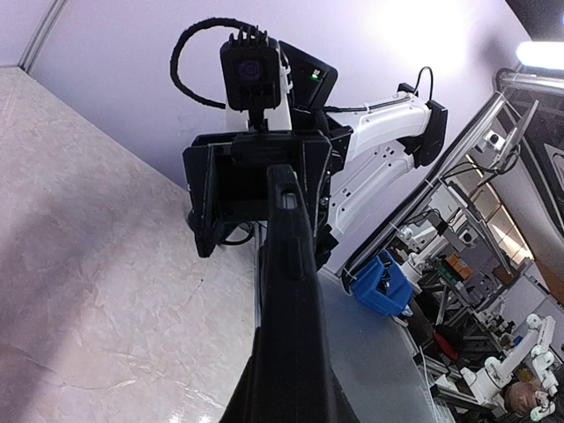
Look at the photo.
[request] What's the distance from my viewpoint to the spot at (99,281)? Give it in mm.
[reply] 300 mm.
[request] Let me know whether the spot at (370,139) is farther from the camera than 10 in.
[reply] Yes.
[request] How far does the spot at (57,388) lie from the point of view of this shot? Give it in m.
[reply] 0.18 m.
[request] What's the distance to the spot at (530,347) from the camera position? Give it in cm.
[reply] 70 cm.
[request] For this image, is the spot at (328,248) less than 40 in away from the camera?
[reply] Yes.
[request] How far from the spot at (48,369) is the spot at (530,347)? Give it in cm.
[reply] 114 cm.
